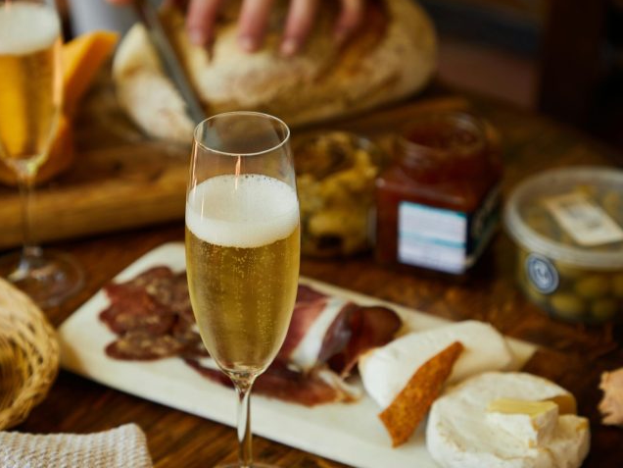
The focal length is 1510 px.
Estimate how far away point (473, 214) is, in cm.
107.1
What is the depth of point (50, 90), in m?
1.083
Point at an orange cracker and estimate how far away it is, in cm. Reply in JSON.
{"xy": [418, 394], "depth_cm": 94.1}
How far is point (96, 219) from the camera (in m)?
1.177
